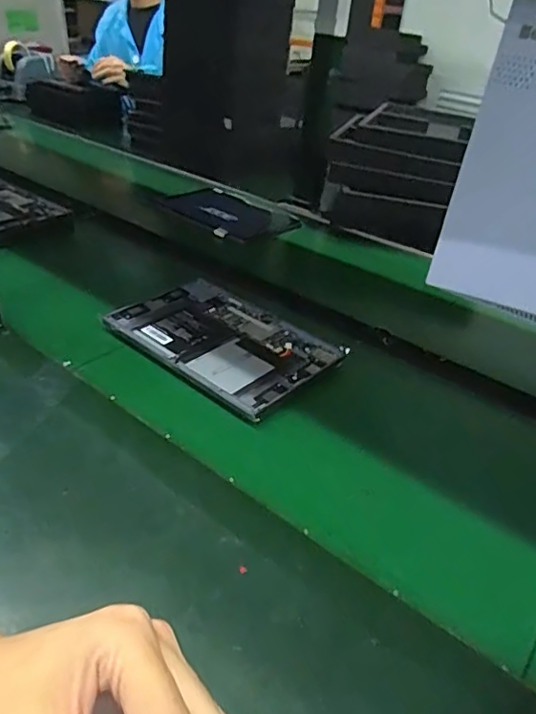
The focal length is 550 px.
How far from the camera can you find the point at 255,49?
1205 millimetres

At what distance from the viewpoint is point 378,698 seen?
0.33m

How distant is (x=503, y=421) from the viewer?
62.2 cm

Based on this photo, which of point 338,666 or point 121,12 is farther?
point 121,12

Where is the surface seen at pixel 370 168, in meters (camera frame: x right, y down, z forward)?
(0.201, -0.371, 1.095)

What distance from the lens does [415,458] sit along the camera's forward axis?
61.8 cm

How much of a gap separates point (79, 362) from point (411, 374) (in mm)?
401

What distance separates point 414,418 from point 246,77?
37.28 inches

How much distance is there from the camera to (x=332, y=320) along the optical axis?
0.74 metres

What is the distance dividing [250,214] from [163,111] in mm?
505

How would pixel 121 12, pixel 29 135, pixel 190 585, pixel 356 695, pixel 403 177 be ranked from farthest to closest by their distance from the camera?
1. pixel 121 12
2. pixel 29 135
3. pixel 403 177
4. pixel 190 585
5. pixel 356 695

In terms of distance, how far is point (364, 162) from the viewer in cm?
109.3

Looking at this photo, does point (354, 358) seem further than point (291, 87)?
No

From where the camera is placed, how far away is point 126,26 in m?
1.89

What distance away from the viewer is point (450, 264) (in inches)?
24.72

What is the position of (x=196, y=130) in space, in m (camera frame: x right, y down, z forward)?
(-0.181, -0.571, 1.401)

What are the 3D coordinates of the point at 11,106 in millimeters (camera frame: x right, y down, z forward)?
(-869, -849, 1879)

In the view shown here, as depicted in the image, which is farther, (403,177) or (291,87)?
(291,87)

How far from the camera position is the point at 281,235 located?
1.04 meters

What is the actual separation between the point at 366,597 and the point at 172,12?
1.35 meters

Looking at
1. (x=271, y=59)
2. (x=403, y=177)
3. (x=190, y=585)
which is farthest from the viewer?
(x=271, y=59)

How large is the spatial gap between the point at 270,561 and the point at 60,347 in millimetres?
377

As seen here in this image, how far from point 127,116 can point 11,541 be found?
140.4 cm
